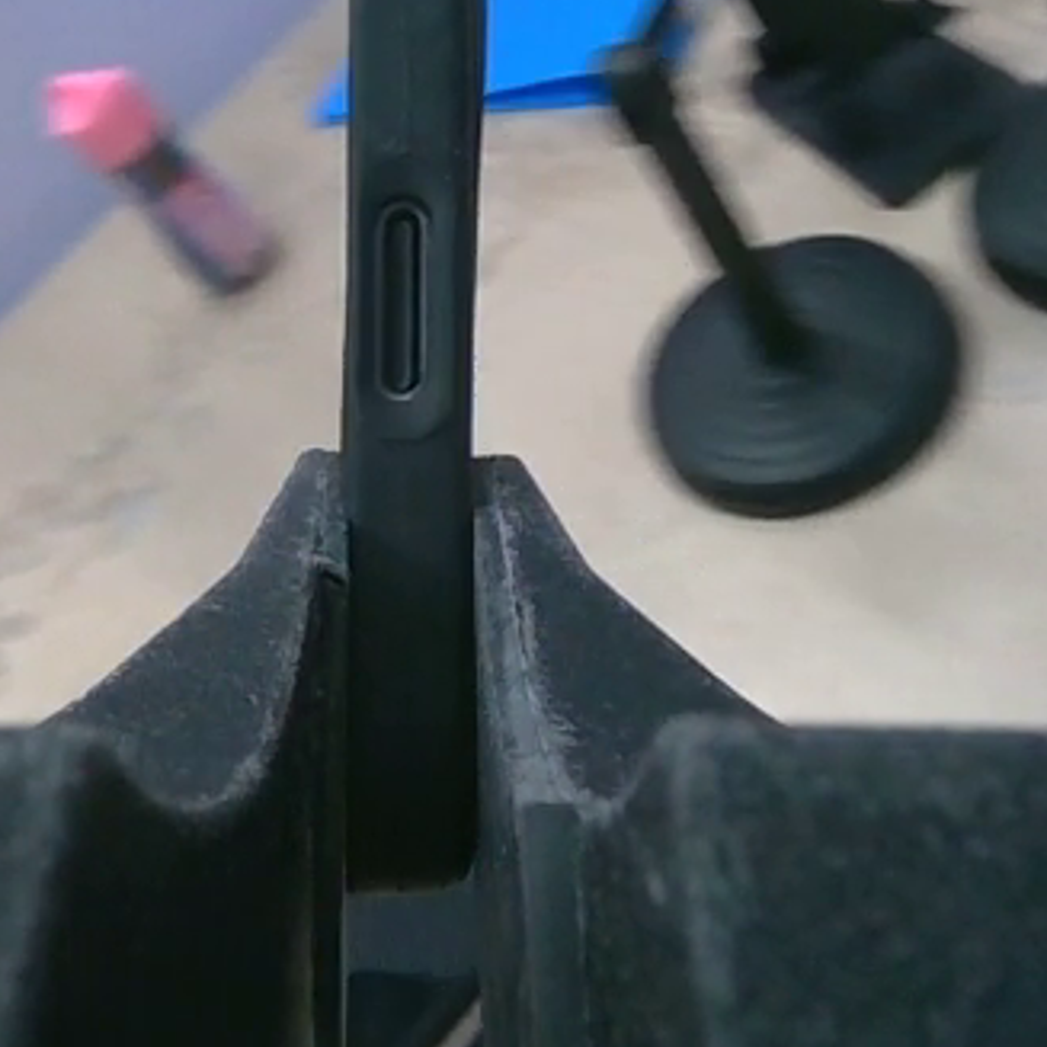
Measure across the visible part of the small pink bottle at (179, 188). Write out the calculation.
Actual size ≈ 13.7 cm
Edge pixels: (60, 74), (266, 271)
Size in pixels = sqrt((266 - 60)^2 + (271 - 74)^2) = 285 px
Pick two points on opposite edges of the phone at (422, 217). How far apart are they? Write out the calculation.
Actual size ≈ 1.1 cm
Edge pixels: (352, 216), (476, 218)
Size in pixels = sqrt((476 - 352)^2 + (218 - 216)^2) = 124 px
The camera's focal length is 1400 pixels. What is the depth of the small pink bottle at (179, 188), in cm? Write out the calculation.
Distance = focal length * actual size / size in pixels = 1400 * 13.7 / 285 = 67.3 cm
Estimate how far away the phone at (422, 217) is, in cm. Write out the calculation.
Distance = focal length * actual size / size in pixels = 1400 * 1.1 / 124 = 12.4 cm
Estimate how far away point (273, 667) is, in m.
0.09
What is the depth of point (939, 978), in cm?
3.0
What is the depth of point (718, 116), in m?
0.60
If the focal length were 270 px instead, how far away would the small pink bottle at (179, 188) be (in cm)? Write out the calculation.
Distance = focal length * actual size / size in pixels = 270 * 13.7 / 285 = 13.0 cm
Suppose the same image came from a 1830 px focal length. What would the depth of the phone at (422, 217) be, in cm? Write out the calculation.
Distance = focal length * actual size / size in pixels = 1830 * 1.1 / 124 = 16.2 cm
